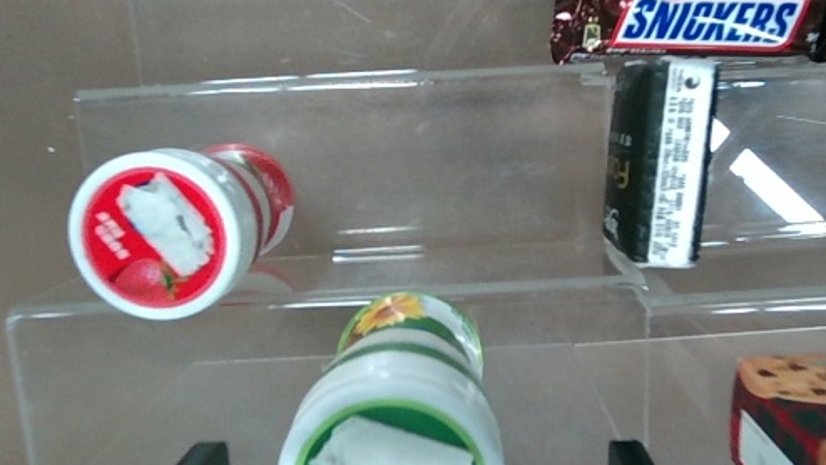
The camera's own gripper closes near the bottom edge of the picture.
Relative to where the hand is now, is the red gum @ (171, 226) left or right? left
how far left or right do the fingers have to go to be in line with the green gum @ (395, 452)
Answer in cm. 0.6 centimetres to the left
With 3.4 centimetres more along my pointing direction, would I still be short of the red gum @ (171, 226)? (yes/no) yes
